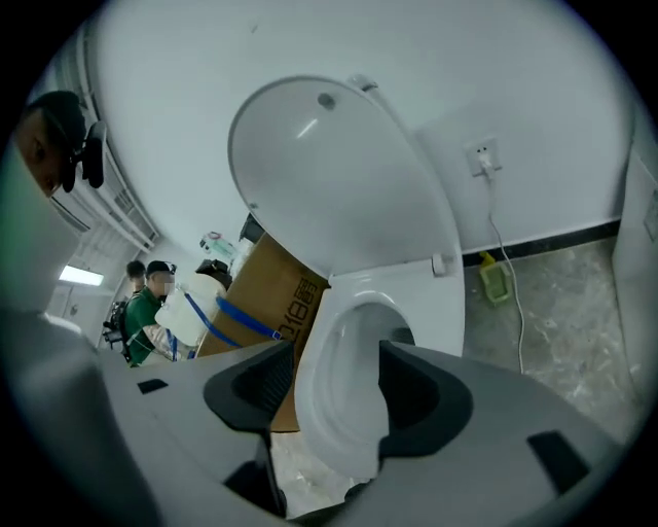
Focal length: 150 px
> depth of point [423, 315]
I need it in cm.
23.8 cm
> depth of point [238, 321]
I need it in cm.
38.9 cm
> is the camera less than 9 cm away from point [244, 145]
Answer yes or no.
no
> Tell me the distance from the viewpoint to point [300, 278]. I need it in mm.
559 mm
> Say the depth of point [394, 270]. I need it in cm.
31.2 cm
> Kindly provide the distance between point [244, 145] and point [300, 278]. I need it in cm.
43.4 cm
